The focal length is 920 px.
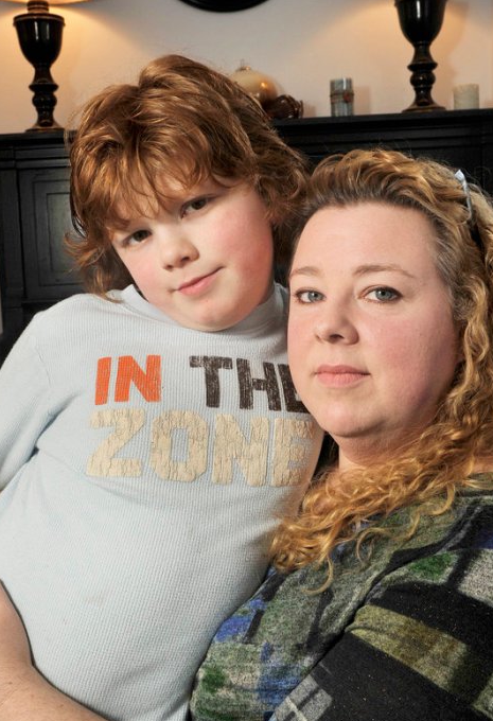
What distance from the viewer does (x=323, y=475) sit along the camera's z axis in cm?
109

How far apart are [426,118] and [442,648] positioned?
95.5 inches

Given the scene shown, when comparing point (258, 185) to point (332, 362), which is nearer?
point (332, 362)

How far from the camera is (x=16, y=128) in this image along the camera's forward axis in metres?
3.40

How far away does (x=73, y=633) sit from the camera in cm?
96

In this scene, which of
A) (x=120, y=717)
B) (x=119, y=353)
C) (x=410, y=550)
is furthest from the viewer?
(x=119, y=353)

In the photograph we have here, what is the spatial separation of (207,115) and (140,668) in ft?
2.19

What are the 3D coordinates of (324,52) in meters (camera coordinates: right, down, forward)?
(0.28, -1.11, 3.34)

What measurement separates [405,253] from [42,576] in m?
0.52

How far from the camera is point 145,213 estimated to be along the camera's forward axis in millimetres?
1147

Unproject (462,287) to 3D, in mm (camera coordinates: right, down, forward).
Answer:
(219, -73, 934)

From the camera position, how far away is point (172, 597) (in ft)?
3.13

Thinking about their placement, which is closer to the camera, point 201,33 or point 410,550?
point 410,550

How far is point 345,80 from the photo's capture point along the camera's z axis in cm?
307

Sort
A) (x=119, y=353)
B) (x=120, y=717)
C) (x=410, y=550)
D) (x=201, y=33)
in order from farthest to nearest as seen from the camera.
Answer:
(x=201, y=33) > (x=119, y=353) > (x=120, y=717) > (x=410, y=550)

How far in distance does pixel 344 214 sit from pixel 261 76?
2.32m

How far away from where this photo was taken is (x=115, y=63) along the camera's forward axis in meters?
3.34

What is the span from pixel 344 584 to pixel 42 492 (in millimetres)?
414

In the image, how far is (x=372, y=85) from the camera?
335 cm

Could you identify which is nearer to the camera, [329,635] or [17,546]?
[329,635]

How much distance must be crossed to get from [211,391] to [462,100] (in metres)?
2.26

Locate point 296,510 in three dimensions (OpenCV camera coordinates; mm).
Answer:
(58, 174, 1068)

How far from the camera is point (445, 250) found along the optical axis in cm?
92
